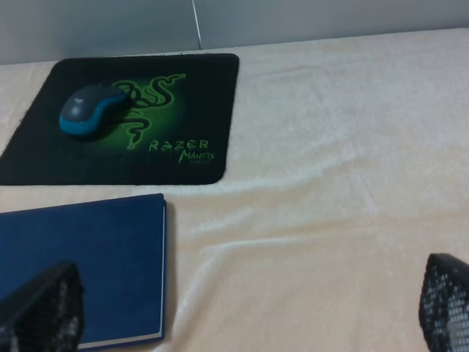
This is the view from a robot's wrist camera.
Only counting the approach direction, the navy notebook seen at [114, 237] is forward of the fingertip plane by 27.9 cm.
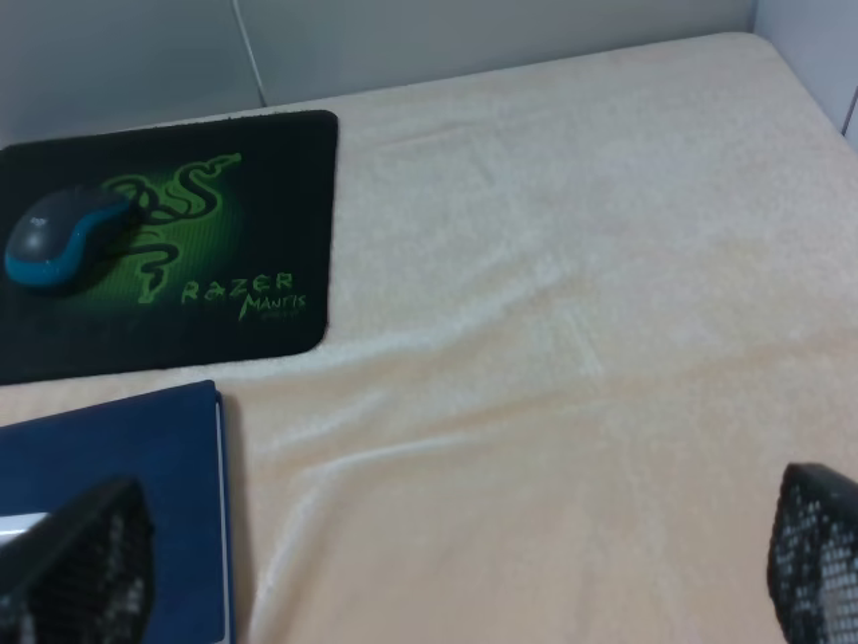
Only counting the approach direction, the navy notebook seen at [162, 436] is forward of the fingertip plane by 28.1 cm.
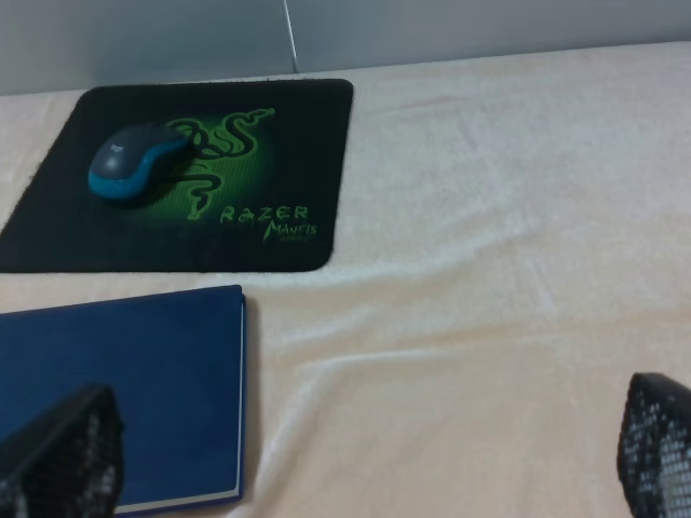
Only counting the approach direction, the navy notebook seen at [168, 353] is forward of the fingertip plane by 27.7 cm.
